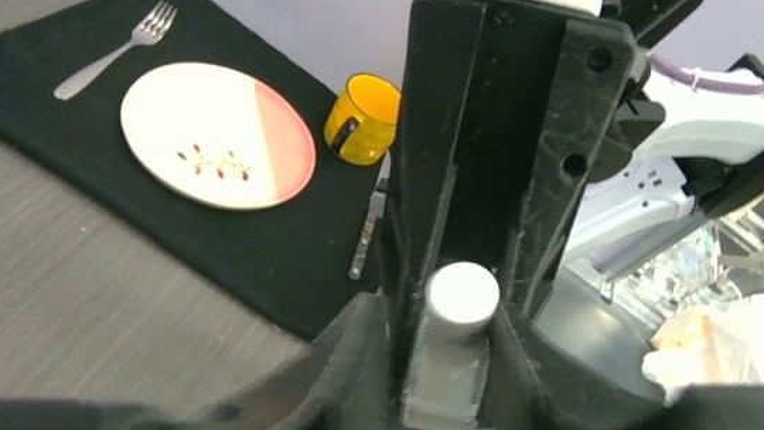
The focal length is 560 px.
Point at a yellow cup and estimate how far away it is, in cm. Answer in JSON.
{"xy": [360, 128], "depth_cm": 66.9}
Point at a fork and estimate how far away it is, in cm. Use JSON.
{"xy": [156, 23], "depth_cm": 66.4}
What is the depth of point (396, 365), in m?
0.15
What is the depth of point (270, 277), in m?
0.56
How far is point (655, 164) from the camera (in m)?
0.51
